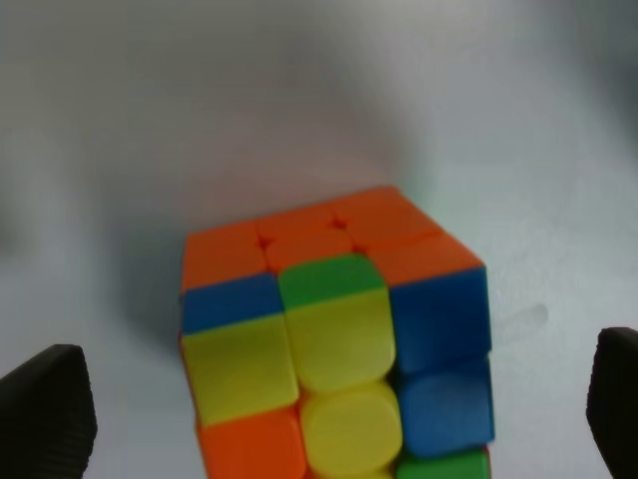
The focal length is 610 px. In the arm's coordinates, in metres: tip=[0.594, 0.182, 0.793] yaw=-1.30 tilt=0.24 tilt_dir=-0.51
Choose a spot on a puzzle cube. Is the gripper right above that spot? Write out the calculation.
Puzzle cube: at (335, 338)
Spot straight below the gripper: (340, 382)
Offset right in the image ~ -0.003 m
Offset up in the image ~ 0.013 m
Image right, in the arm's axes = (cos(yaw), sin(yaw)) = (cos(-1.30), sin(-1.30)) = (0.267, -0.964)
Image up, in the arm's axes = (-sin(yaw), cos(yaw)) = (0.964, 0.267)
Move = offset right * image right + offset up * image up = -0.003 * (0.267, -0.964) + 0.013 * (0.964, 0.267) = (0.012, 0.006) m
New position = tip + move = (0.594, 0.182) + (0.012, 0.006) = (0.606, 0.188) m
Distance to move = sqrt(0.012**2 + 0.006**2) = 0.013 m
Lined up (within 0.02 m)? 0.013 < 0.02, so yes
